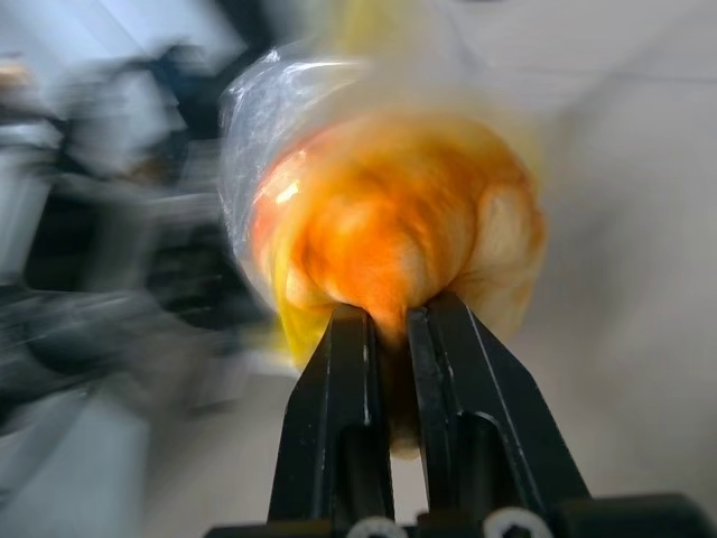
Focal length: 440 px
Of the spot at pixel (264, 195) and the spot at pixel (434, 336), the one farther from the camera is the spot at pixel (264, 195).
From the lens, the orange snack @ (402, 224) is about 8 cm away.
The camera sees the spot at pixel (552, 421) at a depth of 6 cm.
The z-distance from the camera to the spot at pixel (484, 149) is 9 cm.
The camera sees the spot at pixel (445, 429) at a depth of 6 cm.
